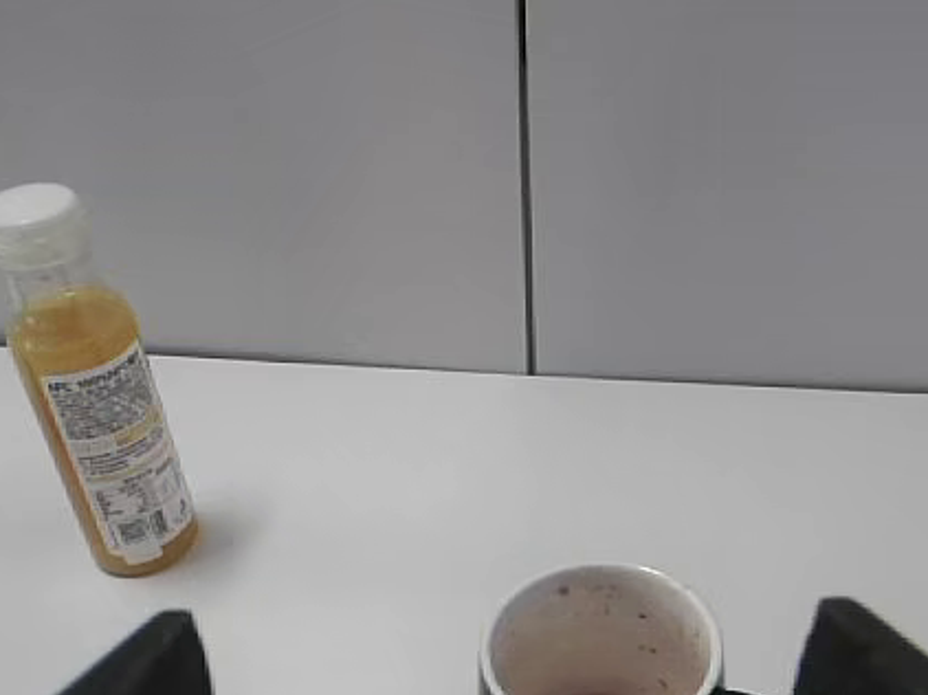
<question>How long is the juice bottle near [71, 335] physically, in meters? Number only.</question>
<answer>0.182</answer>
<question>Please tell me the depth of the juice bottle near [71, 335] as seen from the camera. I need it in meters. Number only.</question>
<answer>0.445</answer>
